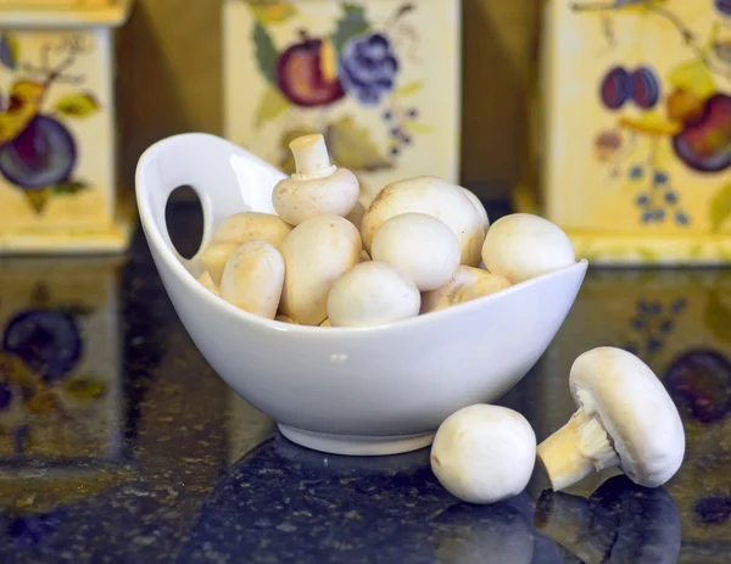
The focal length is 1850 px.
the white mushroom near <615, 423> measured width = 2 in.
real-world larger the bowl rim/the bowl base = The bowl rim.
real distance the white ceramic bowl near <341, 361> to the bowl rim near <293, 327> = 1 in.
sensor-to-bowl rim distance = 28 in.
